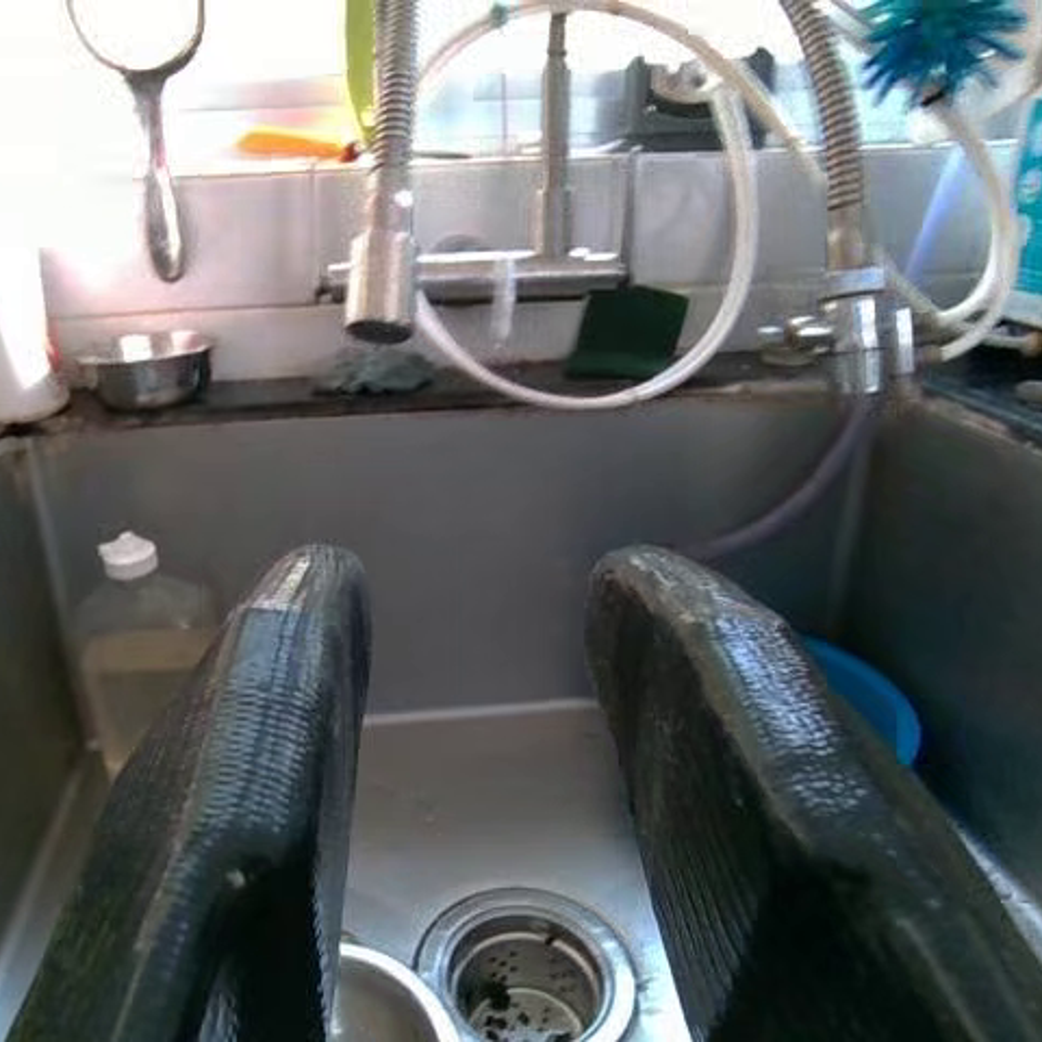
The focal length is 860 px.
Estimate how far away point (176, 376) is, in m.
0.51
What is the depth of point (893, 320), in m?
0.35
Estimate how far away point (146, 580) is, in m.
0.49
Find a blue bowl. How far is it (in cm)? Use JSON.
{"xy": [852, 678], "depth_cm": 52.7}
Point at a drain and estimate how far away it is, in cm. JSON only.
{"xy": [524, 964], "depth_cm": 43.7}
